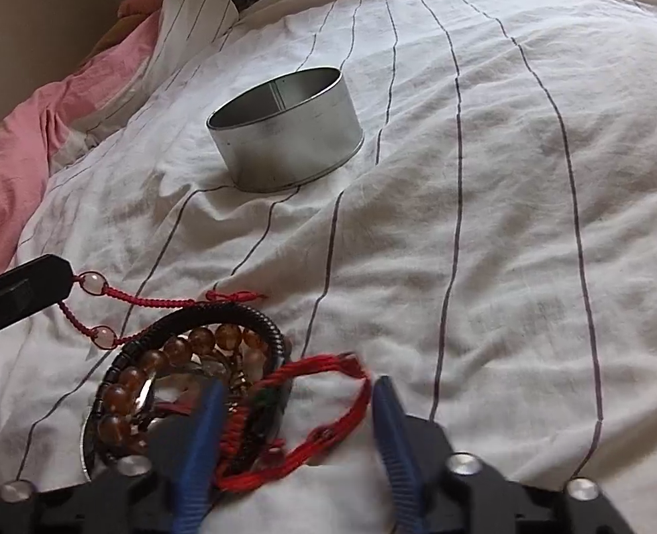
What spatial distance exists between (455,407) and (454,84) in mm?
219

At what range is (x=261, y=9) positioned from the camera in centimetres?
73.3

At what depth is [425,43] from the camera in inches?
13.36

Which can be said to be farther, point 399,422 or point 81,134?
point 81,134

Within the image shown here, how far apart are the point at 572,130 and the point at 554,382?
0.13 meters

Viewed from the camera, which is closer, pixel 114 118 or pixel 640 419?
pixel 640 419

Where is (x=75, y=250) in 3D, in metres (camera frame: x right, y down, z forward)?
(-0.204, -0.016, 0.285)

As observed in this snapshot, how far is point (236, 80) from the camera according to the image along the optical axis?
18.58 inches

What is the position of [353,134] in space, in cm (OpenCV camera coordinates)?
(1.7, -8.7, 25.6)

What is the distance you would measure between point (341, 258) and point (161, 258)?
0.11 m

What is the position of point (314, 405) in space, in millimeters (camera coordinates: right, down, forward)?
(-5, 48, 136)

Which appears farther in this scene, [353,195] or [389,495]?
[353,195]

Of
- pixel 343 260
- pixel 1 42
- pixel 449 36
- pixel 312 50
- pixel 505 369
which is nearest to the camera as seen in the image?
pixel 505 369

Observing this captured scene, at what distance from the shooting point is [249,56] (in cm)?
57.5

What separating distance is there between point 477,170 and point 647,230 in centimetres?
8.3

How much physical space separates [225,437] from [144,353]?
0.187 feet

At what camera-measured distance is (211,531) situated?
0.10 m

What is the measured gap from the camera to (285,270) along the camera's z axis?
18.0 cm

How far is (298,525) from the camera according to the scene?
9.5cm

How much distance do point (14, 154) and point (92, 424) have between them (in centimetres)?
44.2

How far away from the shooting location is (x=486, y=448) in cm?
10.3

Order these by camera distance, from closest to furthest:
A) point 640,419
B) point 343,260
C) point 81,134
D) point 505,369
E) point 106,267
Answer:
point 640,419
point 505,369
point 343,260
point 106,267
point 81,134

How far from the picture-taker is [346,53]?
423 millimetres
